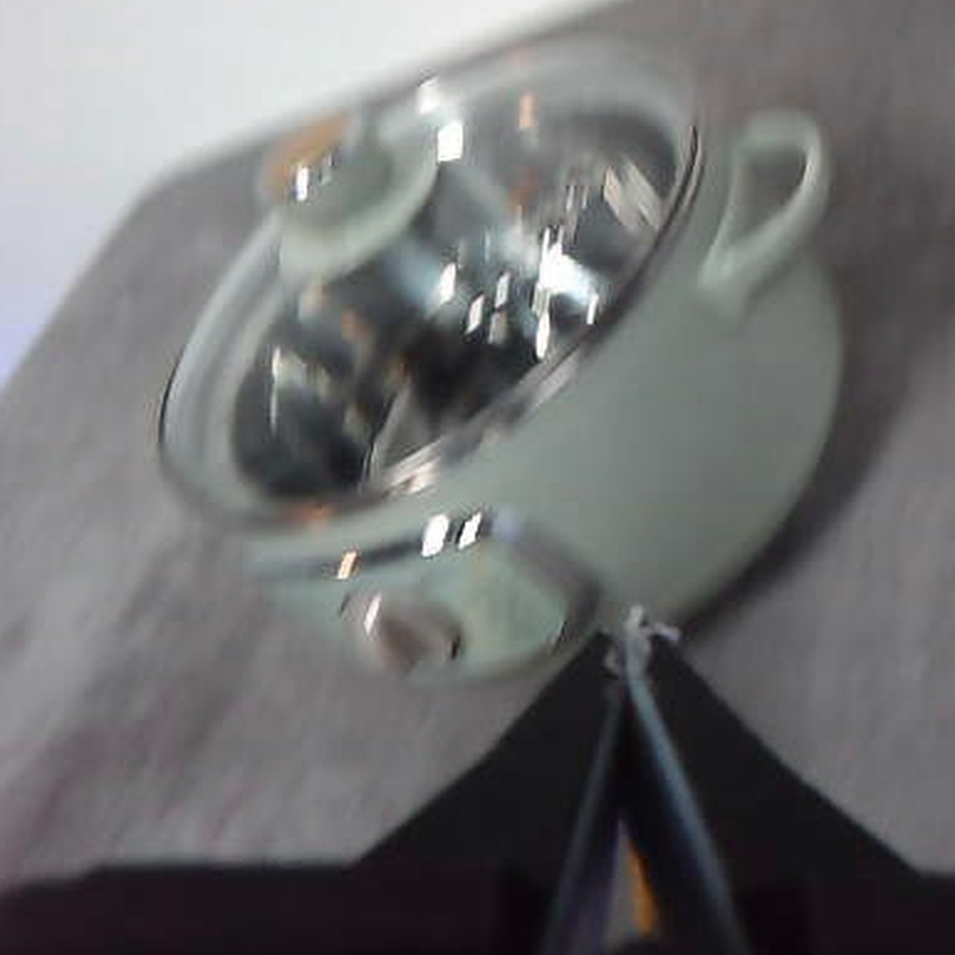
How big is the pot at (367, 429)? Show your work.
Physical size ≈ 23.0 cm
Edges: (400, 672), (629, 50)
Apparent size = sqrt((629 - 400)^2 + (672 - 50)^2) = 663 px
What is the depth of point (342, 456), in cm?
48.8
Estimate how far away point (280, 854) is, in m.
0.460
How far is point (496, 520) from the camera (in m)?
0.338
